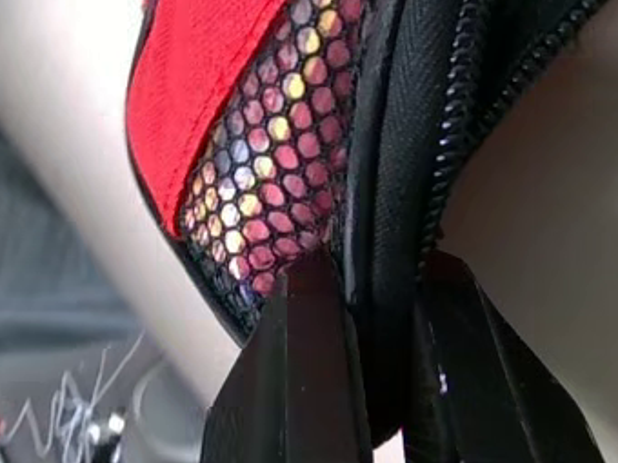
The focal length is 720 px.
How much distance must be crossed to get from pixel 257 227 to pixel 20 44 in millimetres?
178

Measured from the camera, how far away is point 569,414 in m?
0.068

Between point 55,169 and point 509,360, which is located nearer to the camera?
point 509,360

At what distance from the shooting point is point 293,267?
0.280ft

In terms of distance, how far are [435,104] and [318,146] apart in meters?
0.023

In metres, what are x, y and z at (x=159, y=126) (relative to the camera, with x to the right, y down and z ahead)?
(-0.027, -0.019, 0.127)

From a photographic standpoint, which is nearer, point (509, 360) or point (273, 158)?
point (509, 360)

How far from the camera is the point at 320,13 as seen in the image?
3.68 inches

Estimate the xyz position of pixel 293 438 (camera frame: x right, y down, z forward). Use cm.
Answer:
(-0.1, 1.8, 6.2)

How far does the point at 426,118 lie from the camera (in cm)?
7.4

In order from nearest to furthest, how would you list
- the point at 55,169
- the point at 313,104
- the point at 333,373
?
the point at 333,373 < the point at 313,104 < the point at 55,169

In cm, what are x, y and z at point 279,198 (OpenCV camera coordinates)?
(-0.4, -0.5, 10.1)

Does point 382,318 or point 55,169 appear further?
point 55,169

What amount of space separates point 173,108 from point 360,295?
2.28 inches

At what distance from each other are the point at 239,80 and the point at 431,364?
0.174 feet

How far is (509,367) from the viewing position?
0.233 ft

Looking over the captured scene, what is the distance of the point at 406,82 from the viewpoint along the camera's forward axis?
0.074m

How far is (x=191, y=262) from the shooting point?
12.2 centimetres

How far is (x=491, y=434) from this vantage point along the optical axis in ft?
0.213

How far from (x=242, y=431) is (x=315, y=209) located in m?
0.037

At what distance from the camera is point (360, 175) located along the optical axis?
0.256ft

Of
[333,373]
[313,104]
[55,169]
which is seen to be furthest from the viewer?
[55,169]
